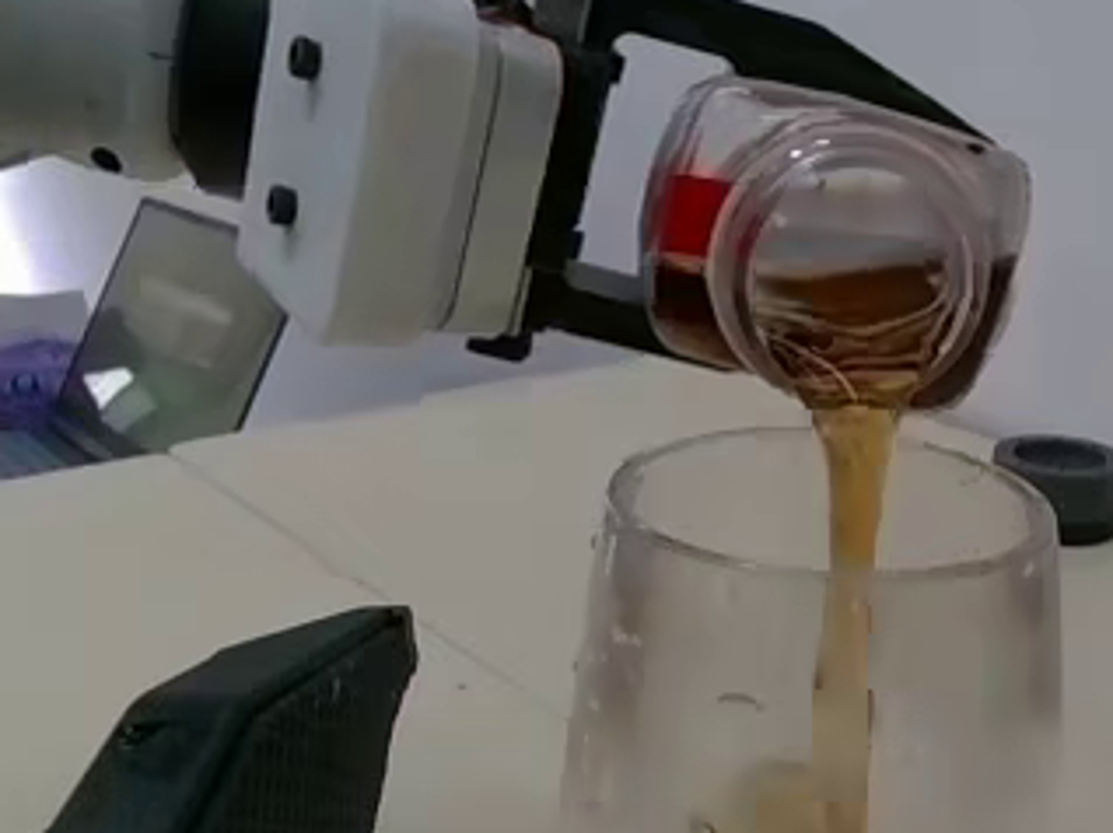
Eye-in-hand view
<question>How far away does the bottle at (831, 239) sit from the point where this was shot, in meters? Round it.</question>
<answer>0.18 m</answer>
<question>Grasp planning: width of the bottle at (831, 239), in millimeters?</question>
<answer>53 mm</answer>
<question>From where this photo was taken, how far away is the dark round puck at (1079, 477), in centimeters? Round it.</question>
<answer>58 cm</answer>
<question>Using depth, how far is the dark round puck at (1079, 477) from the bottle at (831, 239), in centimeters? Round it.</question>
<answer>42 cm</answer>
